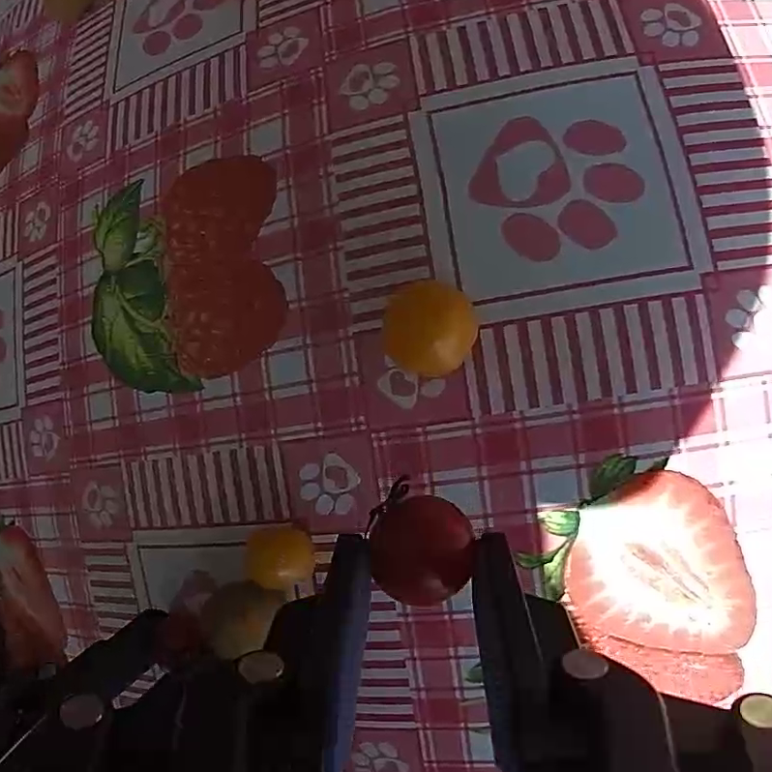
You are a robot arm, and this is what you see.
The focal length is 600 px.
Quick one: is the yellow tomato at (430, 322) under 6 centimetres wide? Yes.
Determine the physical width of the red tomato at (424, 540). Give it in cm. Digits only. 2.0
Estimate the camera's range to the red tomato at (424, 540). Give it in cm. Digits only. 11.1
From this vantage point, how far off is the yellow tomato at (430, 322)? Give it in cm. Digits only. 14.6
